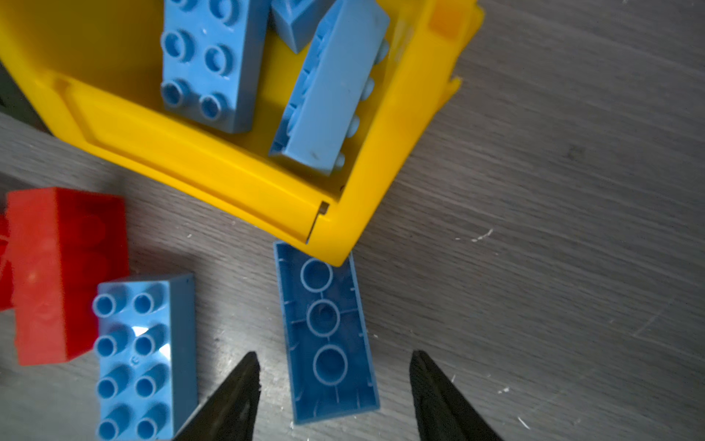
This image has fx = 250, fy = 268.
On the screen, to get to the blue brick located at (x=297, y=15), which vertical direction does the studs-up blue lego located at (x=143, y=308) need to take?
up

Moving left or right — which one takes the gripper away from the yellow container located at (x=79, y=49)?
right

Which way, left or right, should the blue brick located at (x=297, y=15) be dragged across the image to reach the yellow container located at (x=79, y=49)?
left

Relative to the photo, should the studs-up blue lego located at (x=143, y=308) be pushed down or up so it arrives at the yellow container located at (x=79, y=49)?
up

Determine whether the studs-up blue lego located at (x=143, y=308) lies to the left or right of the gripper fingers in image coordinates.
left

